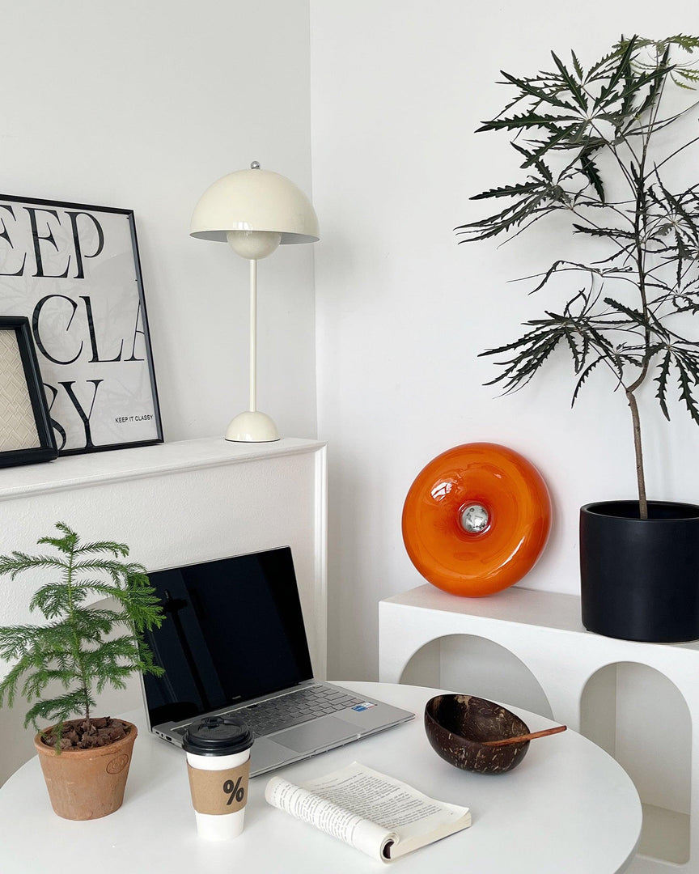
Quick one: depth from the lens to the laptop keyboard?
About 183cm
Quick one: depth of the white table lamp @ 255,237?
About 217cm
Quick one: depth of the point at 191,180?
About 227cm
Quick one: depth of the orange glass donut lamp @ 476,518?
About 221cm
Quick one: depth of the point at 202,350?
About 231cm
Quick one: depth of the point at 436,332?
About 240cm
